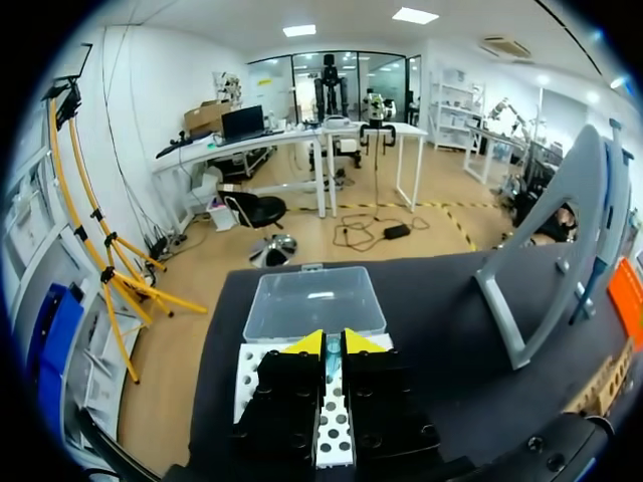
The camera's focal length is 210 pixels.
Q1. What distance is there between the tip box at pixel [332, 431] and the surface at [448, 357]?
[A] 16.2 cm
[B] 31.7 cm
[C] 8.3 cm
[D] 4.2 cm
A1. [A] 16.2 cm

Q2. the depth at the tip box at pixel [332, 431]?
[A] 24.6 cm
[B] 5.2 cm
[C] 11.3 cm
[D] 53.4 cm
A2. [C] 11.3 cm

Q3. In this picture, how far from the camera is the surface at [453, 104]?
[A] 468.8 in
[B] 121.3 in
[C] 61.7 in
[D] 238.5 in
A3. [B] 121.3 in

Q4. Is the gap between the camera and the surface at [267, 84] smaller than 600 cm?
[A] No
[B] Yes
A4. [B] Yes

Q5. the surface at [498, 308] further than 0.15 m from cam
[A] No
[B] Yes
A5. [B] Yes

